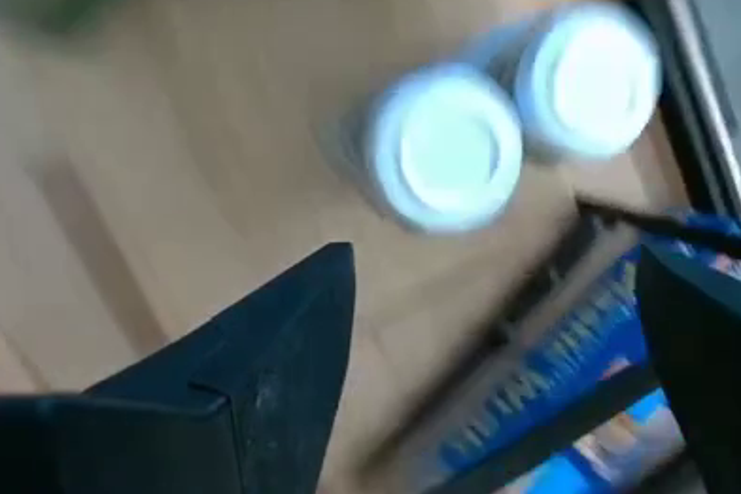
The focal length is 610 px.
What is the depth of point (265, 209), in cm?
26.5
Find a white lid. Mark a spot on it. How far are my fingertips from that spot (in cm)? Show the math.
Where the fingertips would meet: pixel (500, 266), depth ~ 10.9 cm
White lid: pixel (443, 133), depth ~ 17.4 cm
Forward = object depth - fingertip depth = 17.4 - 10.9 = 6.5 cm
Right of the fingertips ~ -1.0 cm
Down from the fingertips ~ -2.7 cm
Straight-line distance = sqrt(forward**2 + right**2 + down**2) = sqrt(6.5**2 + (-1.0)**2 + (-2.7)**2) = 7.1 cm
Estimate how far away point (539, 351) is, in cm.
35.0
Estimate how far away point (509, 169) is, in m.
0.18
